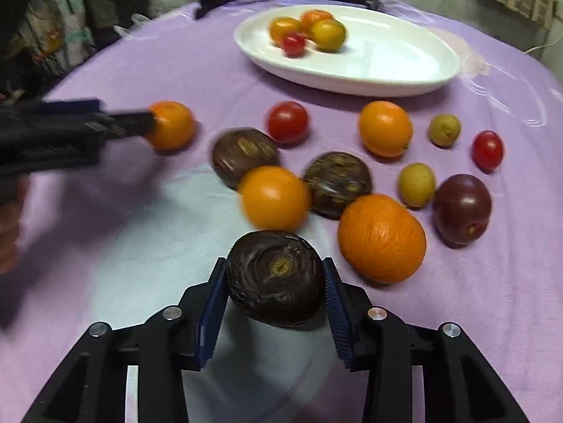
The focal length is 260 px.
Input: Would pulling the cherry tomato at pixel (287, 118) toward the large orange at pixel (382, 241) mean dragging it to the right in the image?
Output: yes
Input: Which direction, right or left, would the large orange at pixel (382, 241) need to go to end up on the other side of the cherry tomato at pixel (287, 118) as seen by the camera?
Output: left
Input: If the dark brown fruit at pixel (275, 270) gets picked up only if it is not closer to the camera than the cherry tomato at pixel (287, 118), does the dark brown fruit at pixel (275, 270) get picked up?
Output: no
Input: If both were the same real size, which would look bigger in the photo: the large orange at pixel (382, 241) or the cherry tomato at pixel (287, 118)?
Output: the large orange
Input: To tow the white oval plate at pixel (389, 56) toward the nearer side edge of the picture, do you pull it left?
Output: no
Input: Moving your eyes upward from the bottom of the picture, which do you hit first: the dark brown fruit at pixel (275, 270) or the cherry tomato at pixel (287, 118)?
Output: the dark brown fruit
